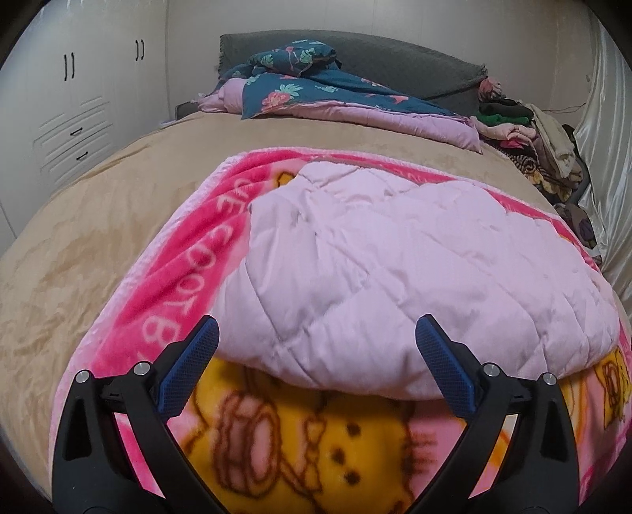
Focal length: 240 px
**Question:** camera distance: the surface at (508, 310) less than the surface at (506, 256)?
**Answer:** yes

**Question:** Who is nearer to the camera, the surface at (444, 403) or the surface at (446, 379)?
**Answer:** surface at (446, 379)

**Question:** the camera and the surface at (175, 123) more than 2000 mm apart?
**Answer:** no

